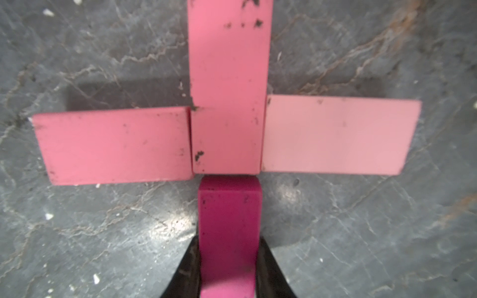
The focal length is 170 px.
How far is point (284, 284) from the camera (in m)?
0.062
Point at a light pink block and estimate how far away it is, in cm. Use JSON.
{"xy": [231, 25], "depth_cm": 5.6}
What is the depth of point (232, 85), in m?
0.061
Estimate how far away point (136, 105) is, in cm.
7.7
